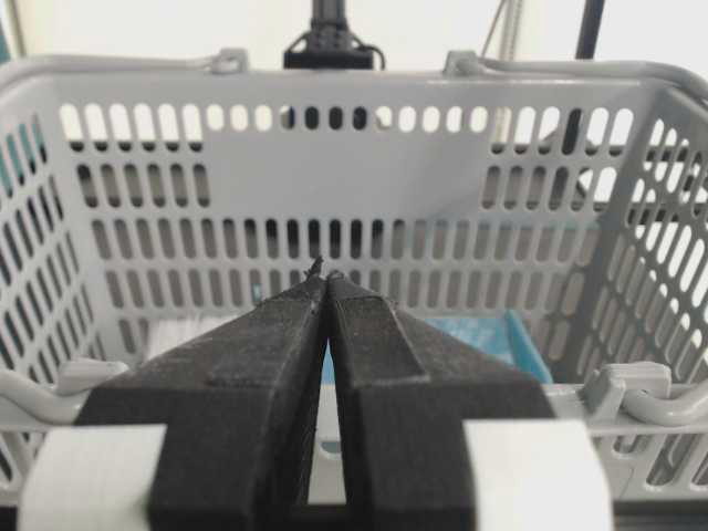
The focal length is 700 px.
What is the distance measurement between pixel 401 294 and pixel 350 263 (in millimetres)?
50

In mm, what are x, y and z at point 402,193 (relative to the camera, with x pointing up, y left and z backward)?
(49, -44, -509)

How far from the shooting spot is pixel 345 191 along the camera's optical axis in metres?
0.505

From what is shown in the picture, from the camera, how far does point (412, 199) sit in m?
0.512

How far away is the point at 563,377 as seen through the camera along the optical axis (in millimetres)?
575

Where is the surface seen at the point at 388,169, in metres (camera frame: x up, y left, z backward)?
(0.064, -0.034, -0.497)

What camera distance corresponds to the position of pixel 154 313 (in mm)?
556

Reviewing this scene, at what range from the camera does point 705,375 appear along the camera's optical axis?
0.396m

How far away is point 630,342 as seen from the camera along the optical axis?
0.488 meters

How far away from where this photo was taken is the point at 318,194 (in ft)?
1.657

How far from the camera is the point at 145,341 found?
565 mm

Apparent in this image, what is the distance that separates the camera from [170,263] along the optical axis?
536 mm

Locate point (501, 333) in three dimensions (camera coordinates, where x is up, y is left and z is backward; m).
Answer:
(-0.051, -0.113, -0.497)
